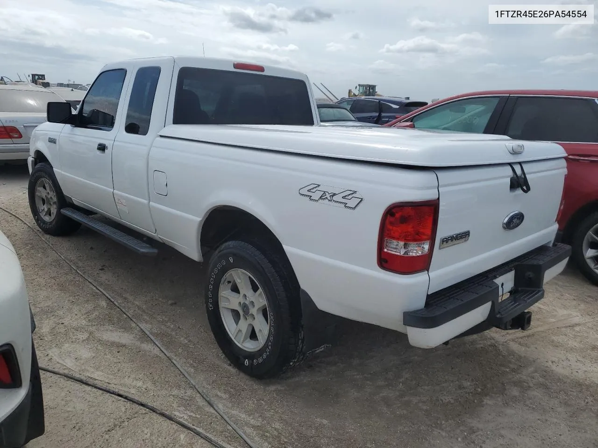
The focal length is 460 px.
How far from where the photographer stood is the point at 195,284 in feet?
14.0

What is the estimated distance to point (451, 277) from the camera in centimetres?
220

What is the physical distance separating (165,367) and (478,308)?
6.40 feet

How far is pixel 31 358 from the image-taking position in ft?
5.87

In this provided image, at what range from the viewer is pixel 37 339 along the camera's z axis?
3211mm

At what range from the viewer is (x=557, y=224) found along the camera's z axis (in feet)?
9.94

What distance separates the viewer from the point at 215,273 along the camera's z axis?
2955 mm

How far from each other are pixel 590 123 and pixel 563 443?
318 centimetres

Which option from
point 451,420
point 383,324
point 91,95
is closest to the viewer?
point 383,324

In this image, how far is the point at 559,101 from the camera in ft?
15.0

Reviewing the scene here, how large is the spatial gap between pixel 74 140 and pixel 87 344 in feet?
7.23

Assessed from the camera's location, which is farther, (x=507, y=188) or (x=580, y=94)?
(x=580, y=94)

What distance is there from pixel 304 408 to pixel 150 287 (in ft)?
6.94

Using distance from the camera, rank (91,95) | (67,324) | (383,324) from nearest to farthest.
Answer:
(383,324), (67,324), (91,95)

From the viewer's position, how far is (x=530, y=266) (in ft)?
8.72

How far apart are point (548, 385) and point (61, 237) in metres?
5.00

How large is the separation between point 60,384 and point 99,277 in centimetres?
169

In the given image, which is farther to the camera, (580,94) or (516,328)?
(580,94)

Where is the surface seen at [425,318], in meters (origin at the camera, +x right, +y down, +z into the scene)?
(0.55, 0.41, 2.00)

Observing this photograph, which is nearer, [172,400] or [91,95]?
[172,400]

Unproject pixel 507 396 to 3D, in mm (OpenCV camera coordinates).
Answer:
(1268, 1052, 2807)

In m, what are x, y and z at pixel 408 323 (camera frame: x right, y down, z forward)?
(0.48, 0.44, 2.03)

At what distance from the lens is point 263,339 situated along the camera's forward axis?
2760 millimetres
